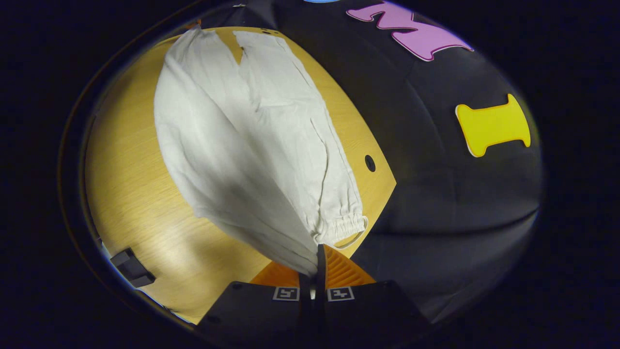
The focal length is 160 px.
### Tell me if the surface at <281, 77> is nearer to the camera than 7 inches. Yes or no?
No

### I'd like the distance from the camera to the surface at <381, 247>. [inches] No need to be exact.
18 inches

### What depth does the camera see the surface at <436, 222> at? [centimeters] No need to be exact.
38 centimeters

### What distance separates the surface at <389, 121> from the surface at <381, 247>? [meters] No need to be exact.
0.50 meters

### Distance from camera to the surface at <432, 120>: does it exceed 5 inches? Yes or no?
Yes

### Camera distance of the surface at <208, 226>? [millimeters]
164 millimeters

